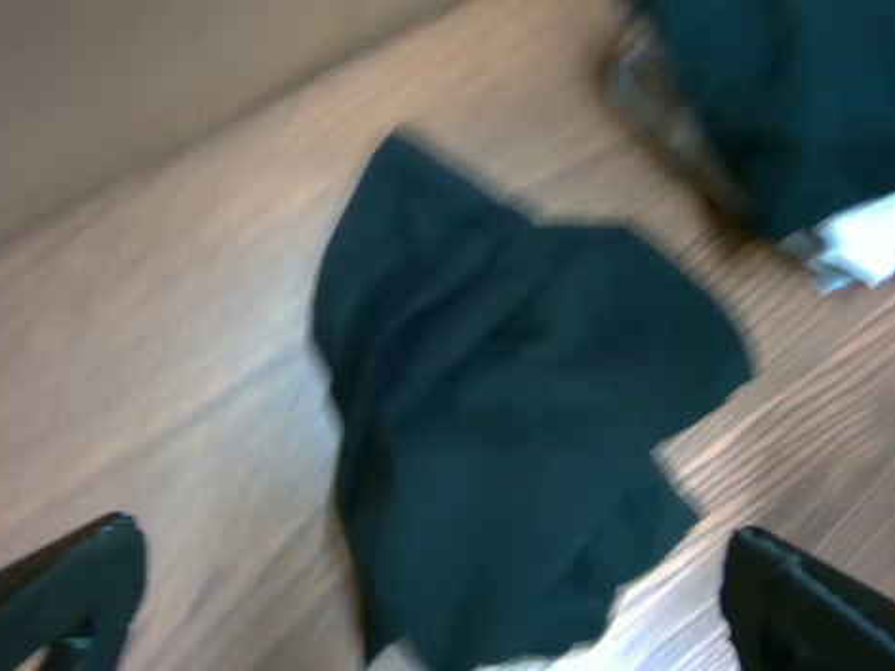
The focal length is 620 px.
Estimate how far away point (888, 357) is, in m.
0.444
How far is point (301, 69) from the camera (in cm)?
44.1
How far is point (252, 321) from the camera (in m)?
0.405
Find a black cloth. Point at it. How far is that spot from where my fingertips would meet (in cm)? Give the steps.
Where the fingertips would meet: at (432, 548), depth ≈ 9.5 cm
Black cloth: at (526, 345), depth ≈ 39.6 cm
Forward = object depth - fingertip depth = 39.6 - 9.5 = 30.1 cm
Right of the fingertips ≈ 5.7 cm
Down from the fingertips ≈ -2.3 cm
Straight-line distance = √(forward² + right² + down²) = √(30.1² + 5.7² + (-2.3)²) = 30.7 cm
